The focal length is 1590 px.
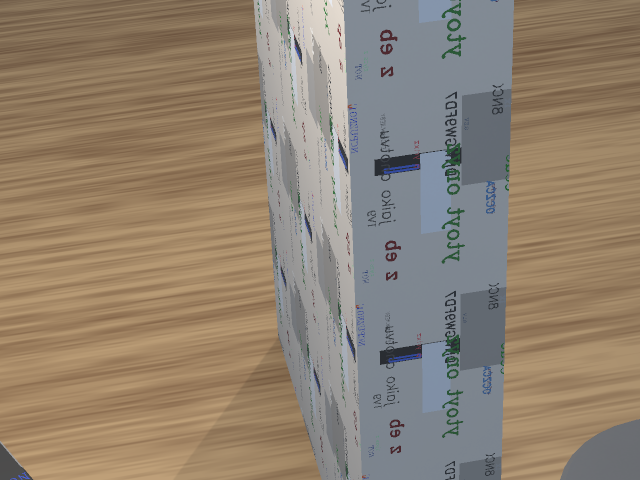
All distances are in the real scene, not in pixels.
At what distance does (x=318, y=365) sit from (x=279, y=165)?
9.1cm

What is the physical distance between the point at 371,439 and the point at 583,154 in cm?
39.6

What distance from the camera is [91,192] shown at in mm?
919

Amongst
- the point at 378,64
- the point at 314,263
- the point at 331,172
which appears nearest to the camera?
the point at 378,64

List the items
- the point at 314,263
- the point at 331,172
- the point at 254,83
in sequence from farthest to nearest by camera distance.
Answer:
the point at 254,83 > the point at 314,263 > the point at 331,172

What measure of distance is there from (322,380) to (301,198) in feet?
0.254

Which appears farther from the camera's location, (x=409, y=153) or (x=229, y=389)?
(x=229, y=389)

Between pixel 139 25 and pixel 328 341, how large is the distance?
52.6 cm

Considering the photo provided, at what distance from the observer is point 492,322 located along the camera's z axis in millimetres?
560

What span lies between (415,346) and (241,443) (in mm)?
195

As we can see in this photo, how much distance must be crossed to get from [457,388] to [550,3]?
57.6cm

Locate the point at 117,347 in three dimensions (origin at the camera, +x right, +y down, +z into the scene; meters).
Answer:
(-0.101, 0.054, 0.796)

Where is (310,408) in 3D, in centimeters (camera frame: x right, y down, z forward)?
(-0.4, 7.5, 71.0)

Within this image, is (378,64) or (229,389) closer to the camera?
(378,64)

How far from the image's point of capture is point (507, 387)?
2.485 ft

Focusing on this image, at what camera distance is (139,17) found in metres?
1.106

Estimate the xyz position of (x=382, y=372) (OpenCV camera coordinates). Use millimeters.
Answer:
(22, 47, 562)

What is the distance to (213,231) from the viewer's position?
88.0 cm

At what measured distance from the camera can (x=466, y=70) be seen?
1.647 feet

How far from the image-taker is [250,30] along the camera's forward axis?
1.082 meters

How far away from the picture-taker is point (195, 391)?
0.765m

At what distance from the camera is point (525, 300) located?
0.814 meters

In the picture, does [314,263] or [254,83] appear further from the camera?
[254,83]
